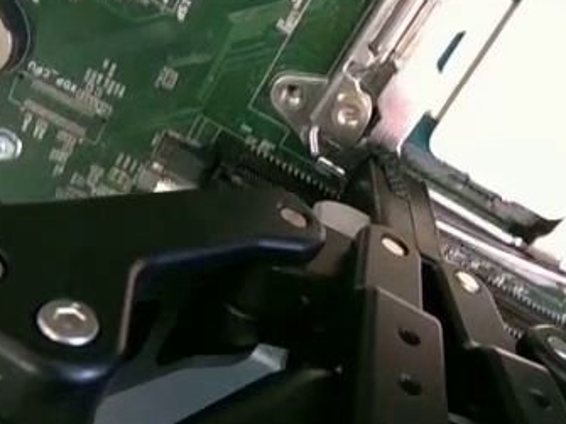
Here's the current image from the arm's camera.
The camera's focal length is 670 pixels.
Of point x=500, y=377 and the cpu @ x=563, y=86, which lies nearer to the camera? Reply in plain English.
Measured from the camera, the closer of point x=500, y=377 and the cpu @ x=563, y=86 is point x=500, y=377.
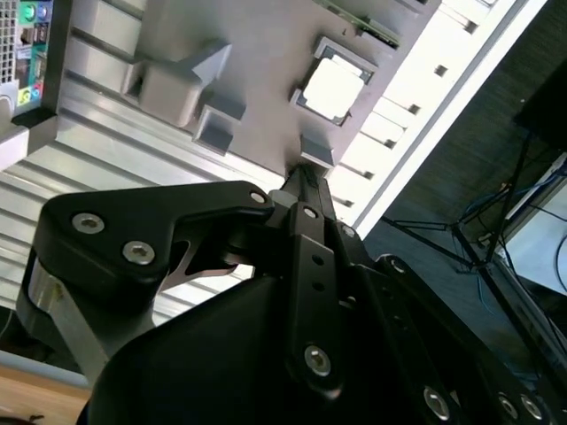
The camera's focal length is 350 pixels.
Of point x=294, y=198 and the cpu @ x=332, y=88, which lies nearer to the camera? Reply in plain English.
Measured from the camera, the closer of point x=294, y=198 and the cpu @ x=332, y=88 is point x=294, y=198.
